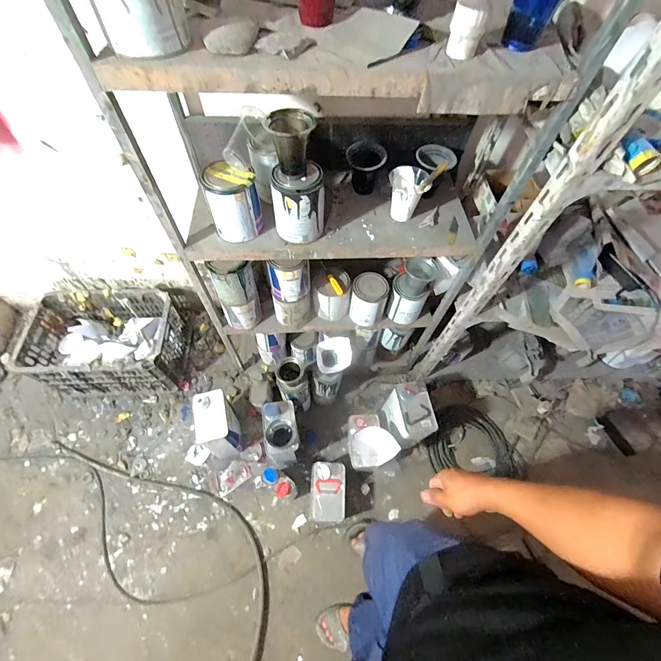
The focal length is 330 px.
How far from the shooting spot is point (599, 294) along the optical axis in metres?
0.968

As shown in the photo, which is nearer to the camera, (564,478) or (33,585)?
(33,585)

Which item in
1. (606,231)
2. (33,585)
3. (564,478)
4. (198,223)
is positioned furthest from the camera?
(564,478)

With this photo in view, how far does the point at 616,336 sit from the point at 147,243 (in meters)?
1.560

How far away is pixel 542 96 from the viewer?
48.6 centimetres

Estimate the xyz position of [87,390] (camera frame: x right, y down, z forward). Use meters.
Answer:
(-0.994, 0.243, 1.350)

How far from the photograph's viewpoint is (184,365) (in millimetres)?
1454

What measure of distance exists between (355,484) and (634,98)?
1.216m

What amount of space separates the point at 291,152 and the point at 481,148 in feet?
1.686

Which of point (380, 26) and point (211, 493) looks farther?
point (211, 493)

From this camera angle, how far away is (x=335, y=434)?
1355mm

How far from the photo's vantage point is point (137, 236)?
1183mm

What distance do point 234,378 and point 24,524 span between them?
2.773ft

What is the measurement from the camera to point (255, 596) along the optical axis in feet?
3.549

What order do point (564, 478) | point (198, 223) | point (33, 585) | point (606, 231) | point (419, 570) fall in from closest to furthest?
1. point (419, 570)
2. point (198, 223)
3. point (606, 231)
4. point (33, 585)
5. point (564, 478)

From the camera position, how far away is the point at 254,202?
691 mm

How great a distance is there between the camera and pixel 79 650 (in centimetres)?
96.5

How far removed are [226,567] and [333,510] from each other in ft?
1.381

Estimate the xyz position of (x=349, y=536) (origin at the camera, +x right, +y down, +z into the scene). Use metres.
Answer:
(0.066, 0.712, 1.141)

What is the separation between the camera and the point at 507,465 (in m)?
1.323

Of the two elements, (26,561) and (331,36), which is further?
(26,561)

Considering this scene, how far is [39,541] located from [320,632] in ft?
3.233

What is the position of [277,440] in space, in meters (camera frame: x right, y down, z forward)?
(-0.164, 0.339, 1.020)
